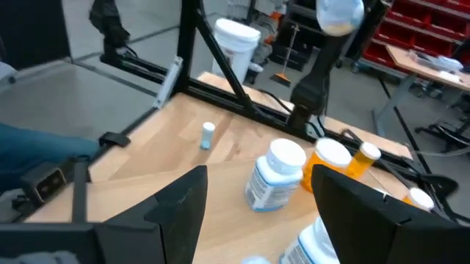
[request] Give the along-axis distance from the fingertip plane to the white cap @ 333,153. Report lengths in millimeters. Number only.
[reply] 168
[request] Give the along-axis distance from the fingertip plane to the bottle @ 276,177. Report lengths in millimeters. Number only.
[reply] 116
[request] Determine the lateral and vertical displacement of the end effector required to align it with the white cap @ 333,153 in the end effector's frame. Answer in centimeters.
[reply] right 11.0; down 7.0
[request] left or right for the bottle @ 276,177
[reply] right
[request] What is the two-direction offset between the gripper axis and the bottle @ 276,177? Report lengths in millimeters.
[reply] right 31; down 72
